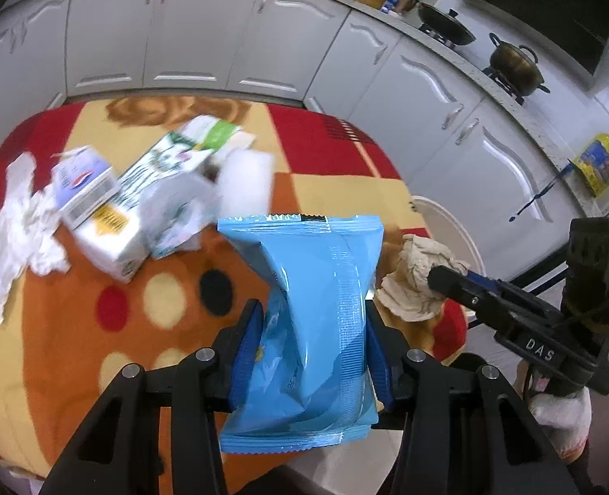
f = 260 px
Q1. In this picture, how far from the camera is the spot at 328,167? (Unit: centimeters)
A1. It's 30.2 cm away.

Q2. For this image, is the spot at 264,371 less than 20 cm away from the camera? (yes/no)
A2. Yes.

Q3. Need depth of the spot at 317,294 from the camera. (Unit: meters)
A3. 0.099 m.

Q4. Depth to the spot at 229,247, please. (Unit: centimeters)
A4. 19.7 cm or so.

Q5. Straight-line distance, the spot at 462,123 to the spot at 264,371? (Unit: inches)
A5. Approximately 31.8 in.

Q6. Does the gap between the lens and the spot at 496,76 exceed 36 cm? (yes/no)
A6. Yes.

